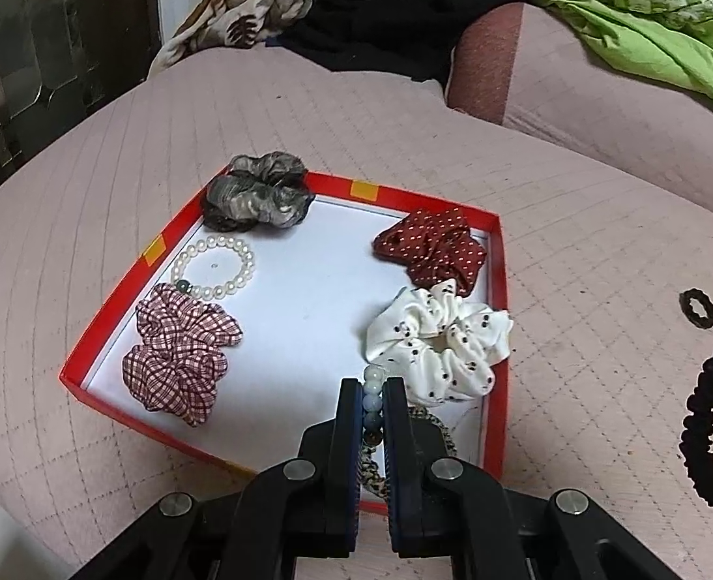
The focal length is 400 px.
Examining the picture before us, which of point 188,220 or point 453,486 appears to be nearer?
point 453,486

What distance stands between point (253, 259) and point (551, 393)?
0.247 m

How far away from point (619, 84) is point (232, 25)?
28.13 inches

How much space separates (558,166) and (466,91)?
0.709 ft

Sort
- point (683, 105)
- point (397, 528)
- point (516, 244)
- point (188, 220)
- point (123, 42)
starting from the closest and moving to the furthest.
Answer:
point (397, 528)
point (188, 220)
point (516, 244)
point (683, 105)
point (123, 42)

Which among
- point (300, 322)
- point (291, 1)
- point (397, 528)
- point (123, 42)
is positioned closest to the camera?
point (397, 528)

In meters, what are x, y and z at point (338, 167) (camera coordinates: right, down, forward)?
(-0.020, -0.134, 0.426)

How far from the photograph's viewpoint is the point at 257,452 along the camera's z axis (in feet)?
0.690

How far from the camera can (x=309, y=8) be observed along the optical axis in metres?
0.650

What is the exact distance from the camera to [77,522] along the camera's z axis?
0.171 metres

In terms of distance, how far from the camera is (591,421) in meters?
0.244

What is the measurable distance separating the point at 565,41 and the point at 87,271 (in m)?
0.737

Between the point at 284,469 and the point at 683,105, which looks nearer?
the point at 284,469

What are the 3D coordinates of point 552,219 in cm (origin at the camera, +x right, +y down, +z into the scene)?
(22.0, -7.9, 40.7)

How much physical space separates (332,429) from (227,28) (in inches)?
31.77

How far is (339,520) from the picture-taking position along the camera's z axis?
69mm

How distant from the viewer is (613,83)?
49.5 centimetres

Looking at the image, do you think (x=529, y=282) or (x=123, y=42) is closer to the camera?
(x=529, y=282)

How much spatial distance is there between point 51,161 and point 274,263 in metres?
0.426

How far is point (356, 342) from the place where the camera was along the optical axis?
26.6 cm

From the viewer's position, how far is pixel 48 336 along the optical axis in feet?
0.810

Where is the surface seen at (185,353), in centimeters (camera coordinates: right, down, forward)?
(-10.1, 3.7, 21.9)

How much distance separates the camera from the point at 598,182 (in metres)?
0.490
